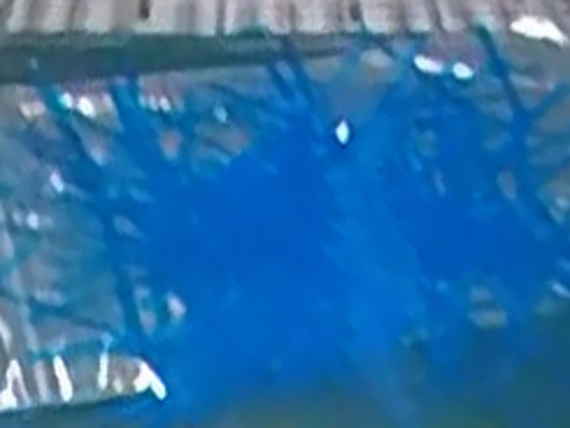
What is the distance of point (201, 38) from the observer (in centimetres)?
45.1

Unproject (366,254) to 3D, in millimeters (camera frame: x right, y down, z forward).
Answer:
(18, 9, 357)

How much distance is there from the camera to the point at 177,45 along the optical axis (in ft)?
1.470

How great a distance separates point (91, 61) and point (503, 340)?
0.527 ft

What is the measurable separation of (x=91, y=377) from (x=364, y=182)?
0.106m

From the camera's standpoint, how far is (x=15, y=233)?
348mm

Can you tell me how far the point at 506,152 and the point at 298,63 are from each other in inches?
2.96

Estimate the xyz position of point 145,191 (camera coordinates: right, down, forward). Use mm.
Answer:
(-33, -5, 375)

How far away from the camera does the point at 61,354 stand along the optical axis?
31.3cm

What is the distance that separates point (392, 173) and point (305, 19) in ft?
0.281

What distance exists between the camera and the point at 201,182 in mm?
382

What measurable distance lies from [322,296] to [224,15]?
149 mm

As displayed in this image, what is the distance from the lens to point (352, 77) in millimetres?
431

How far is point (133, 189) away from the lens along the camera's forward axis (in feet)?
1.235

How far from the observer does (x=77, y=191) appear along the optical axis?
37.3 centimetres

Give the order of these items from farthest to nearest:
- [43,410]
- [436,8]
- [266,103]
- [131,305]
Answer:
[436,8]
[266,103]
[131,305]
[43,410]

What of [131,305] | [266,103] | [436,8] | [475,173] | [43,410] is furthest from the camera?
[436,8]

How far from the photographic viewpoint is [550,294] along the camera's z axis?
0.330 metres

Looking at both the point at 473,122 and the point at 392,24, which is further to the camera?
the point at 392,24

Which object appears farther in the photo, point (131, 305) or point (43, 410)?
point (131, 305)

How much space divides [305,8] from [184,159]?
3.76 inches

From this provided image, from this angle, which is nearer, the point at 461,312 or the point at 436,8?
the point at 461,312

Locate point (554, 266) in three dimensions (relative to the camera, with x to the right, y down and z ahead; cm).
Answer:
(5.8, 1.1, 33.9)
